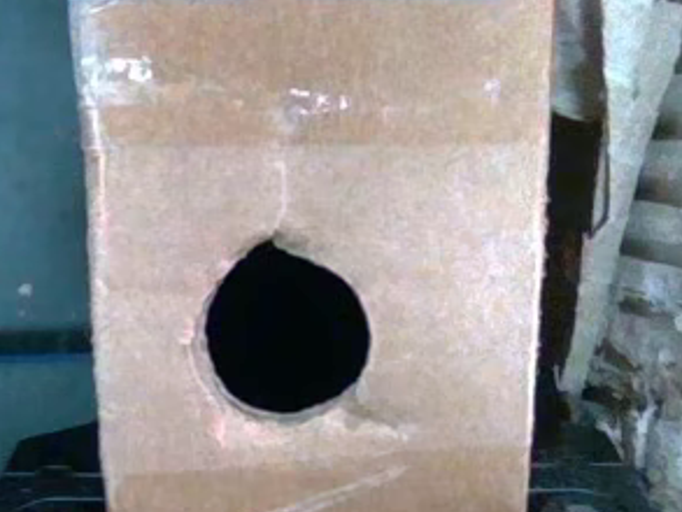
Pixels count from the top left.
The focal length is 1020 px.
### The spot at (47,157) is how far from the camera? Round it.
28 cm

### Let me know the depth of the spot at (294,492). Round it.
11 cm

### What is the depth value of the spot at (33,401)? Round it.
28 cm

